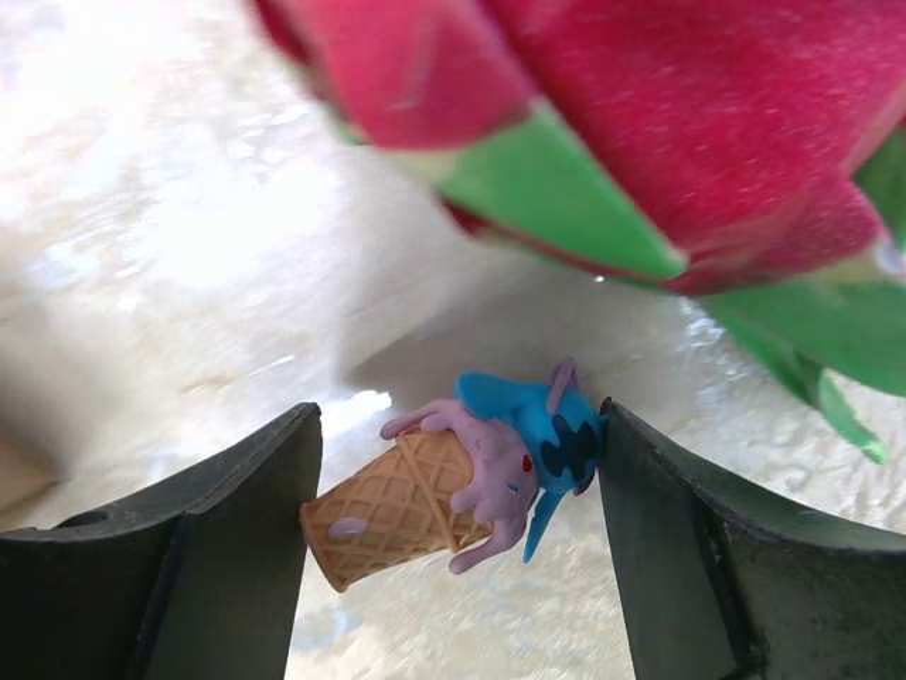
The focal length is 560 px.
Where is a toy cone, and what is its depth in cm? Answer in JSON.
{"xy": [385, 517], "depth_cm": 11.6}
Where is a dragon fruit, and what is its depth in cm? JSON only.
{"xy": [705, 152], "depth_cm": 6.0}
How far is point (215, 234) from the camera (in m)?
0.150
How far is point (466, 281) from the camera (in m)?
0.147
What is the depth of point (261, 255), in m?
0.151
